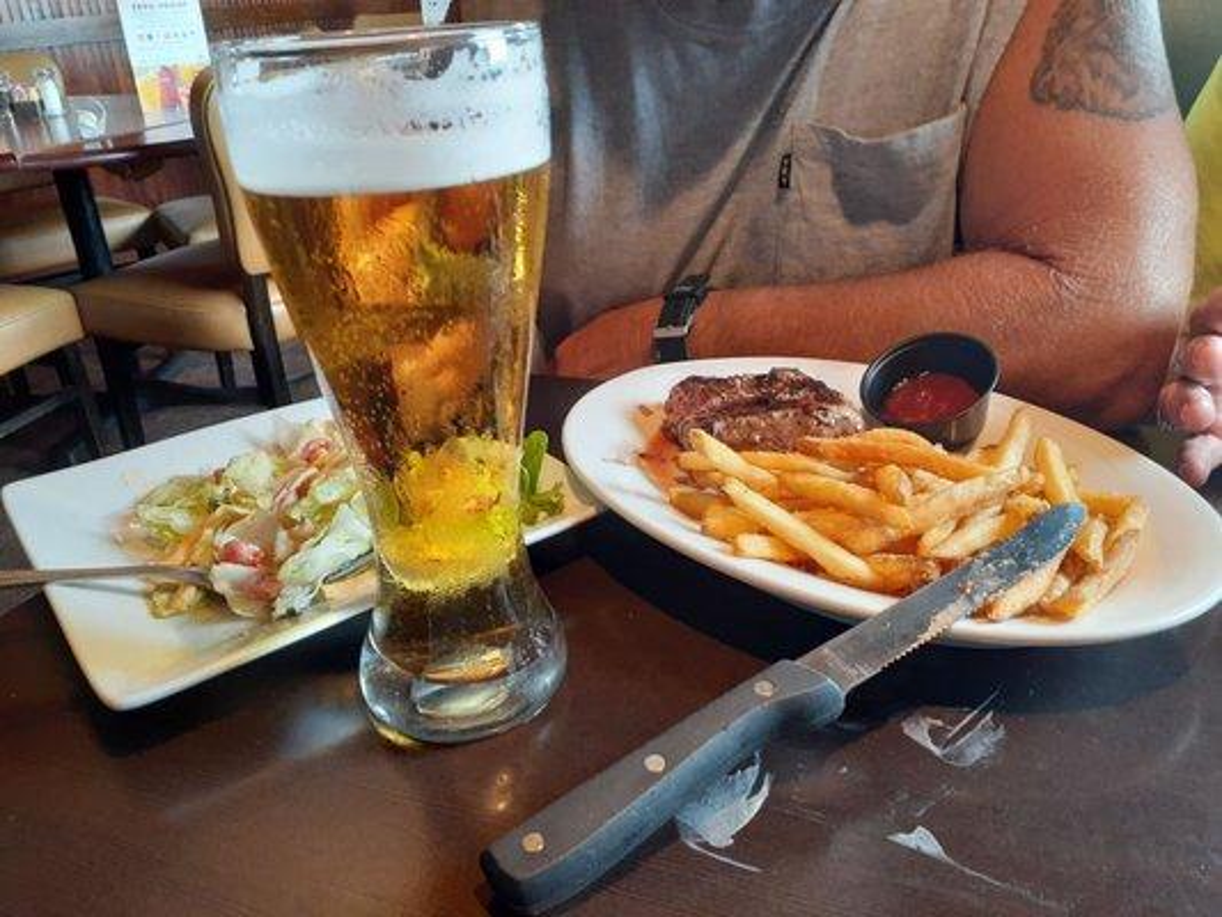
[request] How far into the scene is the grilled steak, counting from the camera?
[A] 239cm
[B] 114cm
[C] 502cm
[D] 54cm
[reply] D
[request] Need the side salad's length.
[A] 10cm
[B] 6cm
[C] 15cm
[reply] C
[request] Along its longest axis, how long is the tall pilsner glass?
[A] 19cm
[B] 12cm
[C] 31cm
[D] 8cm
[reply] A
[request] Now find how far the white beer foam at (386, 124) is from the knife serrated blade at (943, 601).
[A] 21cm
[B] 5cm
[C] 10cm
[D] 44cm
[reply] A
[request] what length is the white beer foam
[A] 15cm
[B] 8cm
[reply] B
